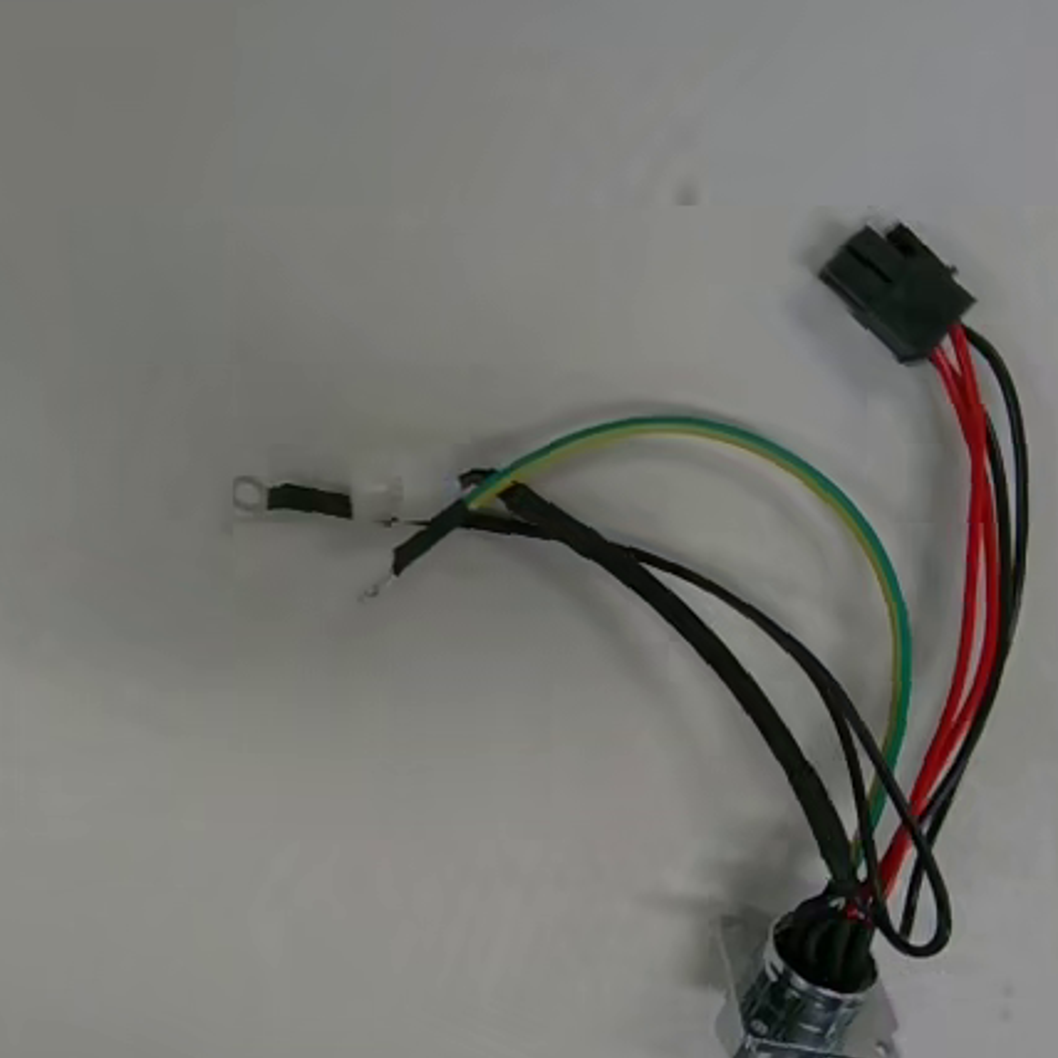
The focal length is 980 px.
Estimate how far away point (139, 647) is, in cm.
21.9
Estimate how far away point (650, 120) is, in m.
0.189
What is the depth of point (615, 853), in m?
0.219
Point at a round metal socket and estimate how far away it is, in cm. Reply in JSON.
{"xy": [808, 1029], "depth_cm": 20.1}
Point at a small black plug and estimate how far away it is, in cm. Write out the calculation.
Pixel: (895, 283)
Edge pixels: (846, 241), (946, 334)
Size in the image = √((946 − 846)² + (334 − 241)²) = 137 px
True size ≈ 2.6 cm
Depth = focal length × true size ÷ size in the image = 980 × 2.6 ÷ 137 = 18.6 cm
